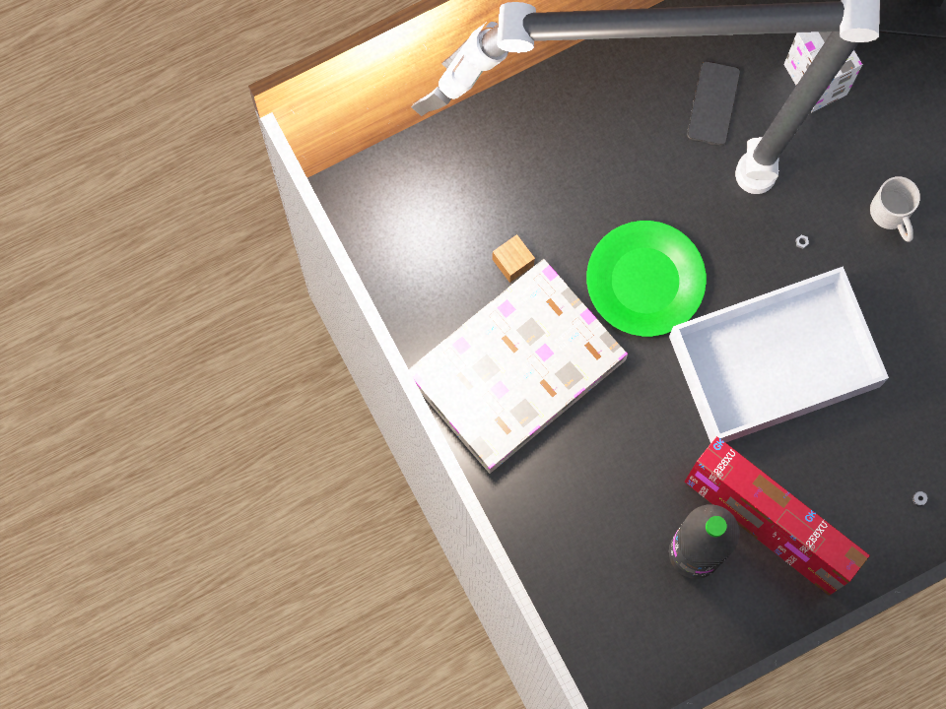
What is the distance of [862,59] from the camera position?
376.9cm

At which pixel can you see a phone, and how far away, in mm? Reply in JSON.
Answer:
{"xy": [713, 103], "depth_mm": 3742}

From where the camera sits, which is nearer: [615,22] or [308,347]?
[615,22]

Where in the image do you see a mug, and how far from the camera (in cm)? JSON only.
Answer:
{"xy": [896, 205], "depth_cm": 370.8}

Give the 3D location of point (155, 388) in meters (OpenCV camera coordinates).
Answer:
(-0.648, 0.069, 4.455)

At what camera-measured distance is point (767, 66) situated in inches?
148.25

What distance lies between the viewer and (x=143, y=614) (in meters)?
4.356

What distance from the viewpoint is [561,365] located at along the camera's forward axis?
11.801ft

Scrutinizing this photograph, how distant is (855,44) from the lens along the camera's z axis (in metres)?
3.054

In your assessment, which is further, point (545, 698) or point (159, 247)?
point (159, 247)

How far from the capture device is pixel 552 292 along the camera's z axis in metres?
3.624

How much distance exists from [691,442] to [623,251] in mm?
344

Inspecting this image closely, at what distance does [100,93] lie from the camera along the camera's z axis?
459.2 cm

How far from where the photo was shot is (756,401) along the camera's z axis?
143.13 inches

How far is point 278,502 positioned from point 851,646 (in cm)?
118.1

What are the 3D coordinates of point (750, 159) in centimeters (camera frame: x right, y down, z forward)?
(45.9, -32.4, 362.0)

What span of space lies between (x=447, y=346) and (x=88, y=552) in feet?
3.753

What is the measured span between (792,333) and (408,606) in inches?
43.50

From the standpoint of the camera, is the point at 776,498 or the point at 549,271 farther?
the point at 549,271
